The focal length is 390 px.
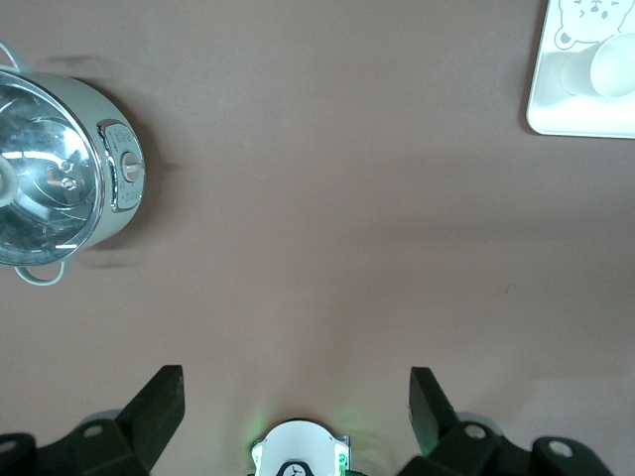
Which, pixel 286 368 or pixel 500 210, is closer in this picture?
pixel 500 210

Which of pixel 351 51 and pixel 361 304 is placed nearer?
pixel 351 51

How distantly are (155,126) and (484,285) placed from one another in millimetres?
591

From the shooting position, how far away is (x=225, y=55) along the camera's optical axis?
21.60 inches

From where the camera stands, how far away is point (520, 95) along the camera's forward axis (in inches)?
22.20

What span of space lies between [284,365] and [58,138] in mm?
507

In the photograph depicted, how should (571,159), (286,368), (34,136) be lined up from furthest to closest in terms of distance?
(286,368)
(571,159)
(34,136)

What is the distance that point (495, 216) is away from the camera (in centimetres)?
61.9

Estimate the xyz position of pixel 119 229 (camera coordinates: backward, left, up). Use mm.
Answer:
(-571, 300, 19)

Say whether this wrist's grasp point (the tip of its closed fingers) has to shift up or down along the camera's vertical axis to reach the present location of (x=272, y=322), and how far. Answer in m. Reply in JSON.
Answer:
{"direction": "down", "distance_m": 0.080}

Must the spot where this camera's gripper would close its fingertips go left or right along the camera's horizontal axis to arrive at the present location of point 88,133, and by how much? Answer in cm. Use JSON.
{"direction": "left", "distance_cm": 26.8}

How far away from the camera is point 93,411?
2.413ft

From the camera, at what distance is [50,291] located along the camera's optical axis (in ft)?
2.168

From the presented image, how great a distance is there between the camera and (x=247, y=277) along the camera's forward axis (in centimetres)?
65.2

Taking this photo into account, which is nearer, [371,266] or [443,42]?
[443,42]

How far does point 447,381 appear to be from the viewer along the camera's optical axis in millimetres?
714

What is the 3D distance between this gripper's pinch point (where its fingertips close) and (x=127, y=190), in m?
0.451

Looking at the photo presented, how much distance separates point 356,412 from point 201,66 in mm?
653

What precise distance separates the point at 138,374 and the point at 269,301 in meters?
0.292

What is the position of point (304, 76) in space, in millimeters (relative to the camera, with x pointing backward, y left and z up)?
(-557, 24, 241)

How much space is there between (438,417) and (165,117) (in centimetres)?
58.5

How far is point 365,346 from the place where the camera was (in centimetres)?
69.1

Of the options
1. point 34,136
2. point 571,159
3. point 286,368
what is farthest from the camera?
point 286,368

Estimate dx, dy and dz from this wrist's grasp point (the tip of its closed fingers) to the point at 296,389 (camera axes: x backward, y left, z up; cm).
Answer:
(-55.5, 3.6, -21.3)

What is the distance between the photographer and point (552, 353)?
2.282 ft

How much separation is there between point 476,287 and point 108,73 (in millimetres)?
668

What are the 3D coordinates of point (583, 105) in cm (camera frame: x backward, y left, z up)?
(-56.4, -38.9, 20.2)
